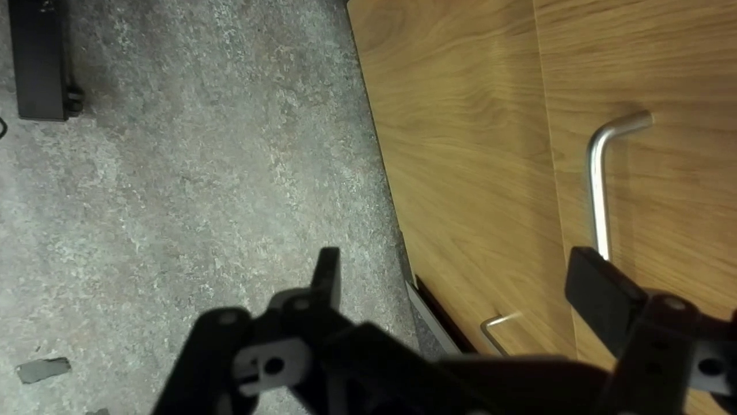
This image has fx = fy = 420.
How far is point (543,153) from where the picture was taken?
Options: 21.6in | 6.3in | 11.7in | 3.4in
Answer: 11.7in
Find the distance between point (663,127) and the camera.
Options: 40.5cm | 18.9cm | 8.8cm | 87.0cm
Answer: 18.9cm
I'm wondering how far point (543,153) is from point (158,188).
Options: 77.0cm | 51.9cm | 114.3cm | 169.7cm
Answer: 77.0cm
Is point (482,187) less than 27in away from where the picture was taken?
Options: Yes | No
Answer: Yes
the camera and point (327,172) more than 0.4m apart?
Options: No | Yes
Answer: Yes
